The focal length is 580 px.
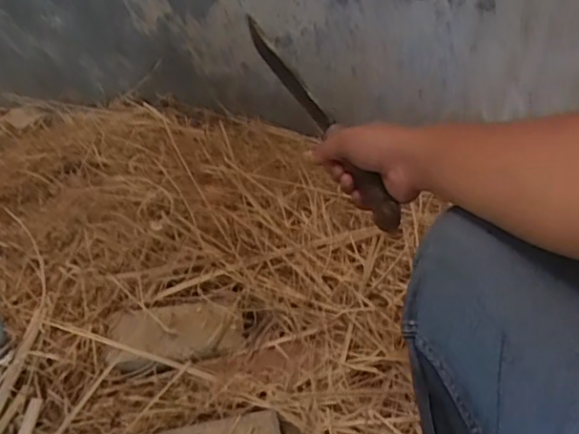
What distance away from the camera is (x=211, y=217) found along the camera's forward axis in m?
1.02

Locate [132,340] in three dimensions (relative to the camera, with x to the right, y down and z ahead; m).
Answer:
(-0.234, 0.184, 0.878)

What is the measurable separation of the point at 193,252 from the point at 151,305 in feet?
0.38

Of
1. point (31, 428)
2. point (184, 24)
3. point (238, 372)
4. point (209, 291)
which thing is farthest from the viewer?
point (184, 24)

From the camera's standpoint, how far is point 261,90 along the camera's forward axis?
1.23 meters

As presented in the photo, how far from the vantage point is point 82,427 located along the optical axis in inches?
31.12

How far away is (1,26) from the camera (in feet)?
4.33

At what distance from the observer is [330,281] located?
3.046ft

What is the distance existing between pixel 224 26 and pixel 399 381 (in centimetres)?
75.1

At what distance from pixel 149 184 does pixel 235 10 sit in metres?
0.37

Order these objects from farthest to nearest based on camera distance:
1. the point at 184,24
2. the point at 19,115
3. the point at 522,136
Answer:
the point at 19,115
the point at 184,24
the point at 522,136

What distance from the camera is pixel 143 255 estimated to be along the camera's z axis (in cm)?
96.8

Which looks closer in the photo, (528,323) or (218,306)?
(528,323)

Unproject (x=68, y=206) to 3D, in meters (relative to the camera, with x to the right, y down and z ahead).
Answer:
(-0.411, -0.019, 1.100)

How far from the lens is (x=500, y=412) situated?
416 millimetres

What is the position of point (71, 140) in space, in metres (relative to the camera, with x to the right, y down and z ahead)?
(-0.448, -0.157, 1.216)

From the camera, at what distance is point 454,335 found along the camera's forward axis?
0.45 meters

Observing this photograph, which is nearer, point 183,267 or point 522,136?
point 522,136

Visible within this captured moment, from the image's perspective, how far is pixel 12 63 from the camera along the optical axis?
1372mm

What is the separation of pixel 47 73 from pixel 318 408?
992 mm

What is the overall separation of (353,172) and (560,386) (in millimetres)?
276

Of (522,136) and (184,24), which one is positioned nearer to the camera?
(522,136)

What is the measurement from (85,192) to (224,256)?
0.33 metres
